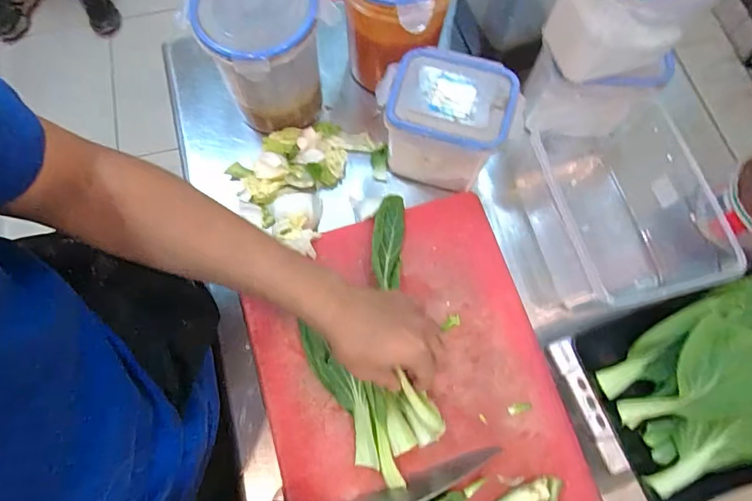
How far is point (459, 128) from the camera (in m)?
0.465
